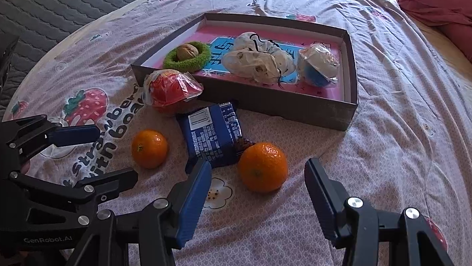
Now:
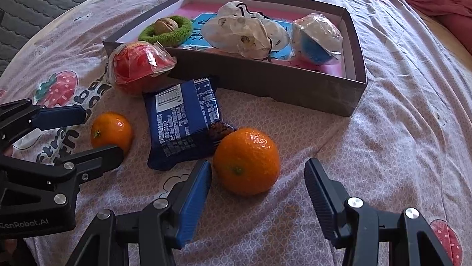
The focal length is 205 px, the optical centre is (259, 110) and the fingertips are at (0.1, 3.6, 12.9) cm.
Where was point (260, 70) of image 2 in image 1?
[272, 95]
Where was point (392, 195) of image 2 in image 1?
[376, 193]
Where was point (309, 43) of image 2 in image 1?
[311, 70]
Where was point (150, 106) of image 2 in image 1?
[184, 125]
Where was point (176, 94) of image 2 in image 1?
[206, 115]
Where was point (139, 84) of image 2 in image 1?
[173, 107]
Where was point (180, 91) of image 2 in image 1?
[209, 113]
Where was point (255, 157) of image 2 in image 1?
[269, 163]
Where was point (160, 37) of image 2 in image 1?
[184, 63]
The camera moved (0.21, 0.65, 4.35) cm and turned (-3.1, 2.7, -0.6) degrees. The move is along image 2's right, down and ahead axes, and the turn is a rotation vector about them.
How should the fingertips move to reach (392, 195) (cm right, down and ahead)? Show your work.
In image 1: (376, 193)
Lens distortion: too large to triangulate
Estimated depth ≈ 11.3 cm
Right of the camera ≈ 9.4 cm
Down from the camera ≈ 6.0 cm
Offset = (right, down, depth) - fingertips = (9.4, 6.0, 11.3) - (0.1, 3.6, 12.9) = (9.3, 2.4, -1.6) cm
Between the fingers? no
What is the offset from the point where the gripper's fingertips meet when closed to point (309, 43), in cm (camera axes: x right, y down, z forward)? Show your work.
In image 1: (311, 70)
Lens distortion: too large to triangulate
Estimated depth ≈ 17.7 cm
Right of the camera ≈ 4.6 cm
Down from the camera ≈ -6.1 cm
Offset = (right, down, depth) - fingertips = (4.6, -6.1, 17.7) - (0.1, 3.6, 12.9) = (4.5, -9.7, 4.8) cm
Between the fingers? no
